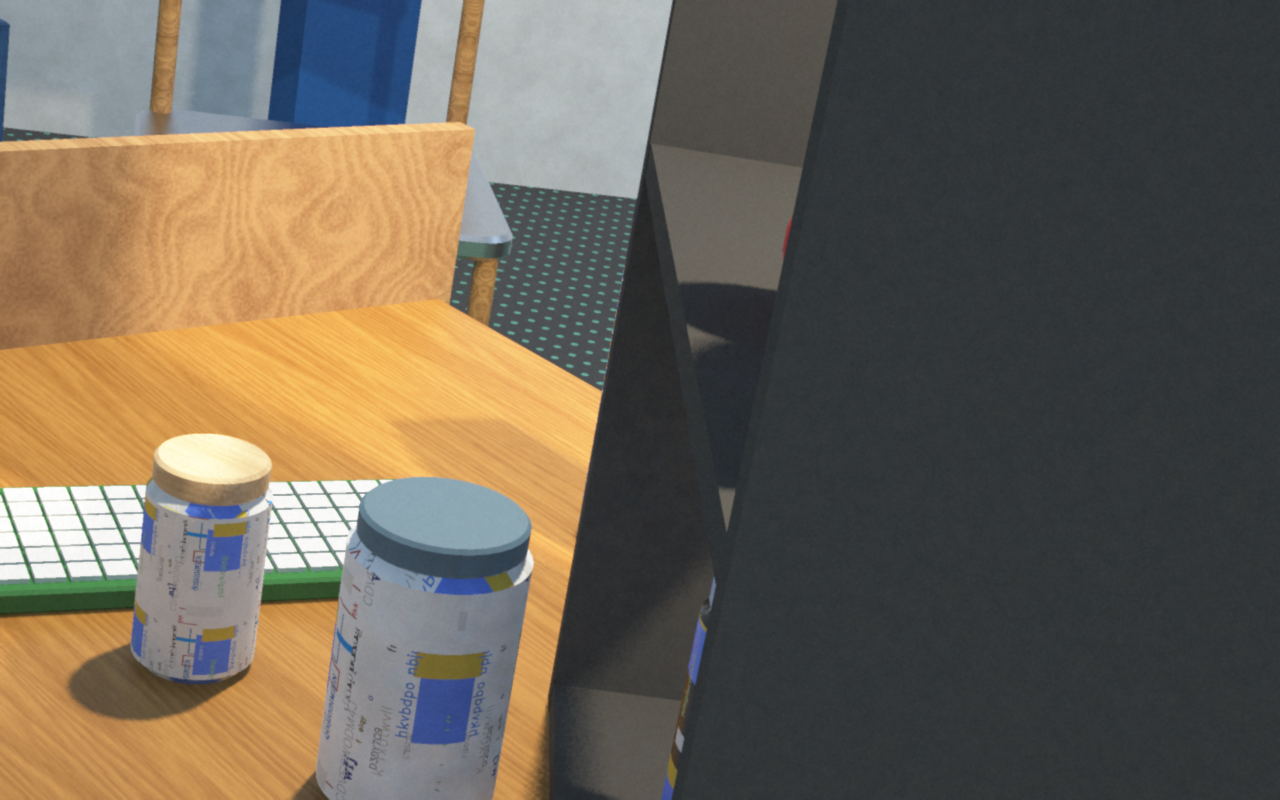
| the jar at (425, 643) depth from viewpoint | 924 mm. |
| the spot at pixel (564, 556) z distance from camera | 1273 mm. |
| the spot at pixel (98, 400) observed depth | 1372 mm. |
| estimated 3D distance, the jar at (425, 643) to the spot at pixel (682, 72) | 292 mm. |
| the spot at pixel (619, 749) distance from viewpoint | 1038 mm. |
